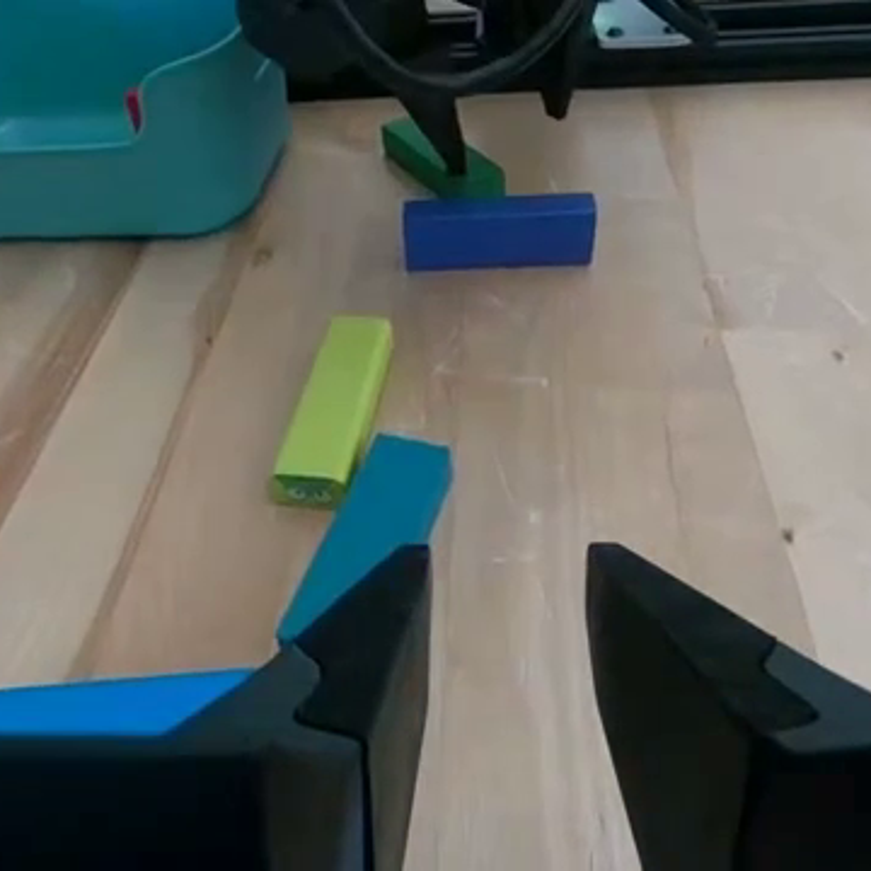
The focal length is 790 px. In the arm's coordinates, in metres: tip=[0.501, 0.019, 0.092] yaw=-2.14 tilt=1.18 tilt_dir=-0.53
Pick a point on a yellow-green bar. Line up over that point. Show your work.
Yellow-green bar: at (335, 414)
Spot straight below the gripper: (524, 832)
Offset right in the image ≈ -0.049 m
Offset up in the image ≈ 0.121 m
Image right, in the arm's axes = (cos(yaw), sin(yaw)) = (cos(-2.14), sin(-2.14)) = (-0.539, -0.842)
Image up, in the arm's axes = (-sin(yaw), cos(yaw)) = (0.842, -0.539)
Move = offset right × image right + offset up × image up = -0.049 × (-0.539, -0.842) + 0.121 × (0.842, -0.539) = (0.128, -0.024) m
Goal = tip + move = (0.501, 0.019) + (0.128, -0.024) = (0.629, -0.005) m
Length of the move = √(0.128² + (-0.024)²) = 0.130 m
Already lined up (within 0.02 m)? 0.130 ≥ 0.02, so no
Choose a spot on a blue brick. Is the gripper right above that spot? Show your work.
Blue brick: at (511, 231)
Spot straight below the gripper: (524, 832)
Offset right in the image ≈ 0.014 m
Offset up in the image ≈ 0.216 m
Image right, in the arm's axes = (cos(yaw), sin(yaw)) = (cos(-2.14), sin(-2.14)) = (-0.539, -0.842)
Image up, in the arm's axes = (-sin(yaw), cos(yaw)) = (0.842, -0.539)
Move = offset right × image right + offset up × image up = 0.014 × (-0.539, -0.842) + 0.216 × (0.842, -0.539) = (0.174, -0.128) m
Goal = tip + move = (0.501, 0.019) + (0.174, -0.128) = (0.675, -0.109) m
Length of the move = √(0.174² + (-0.128)²) = 0.216 m
Lined up (within 0.02 m)? 0.216 ≥ 0.02, so no
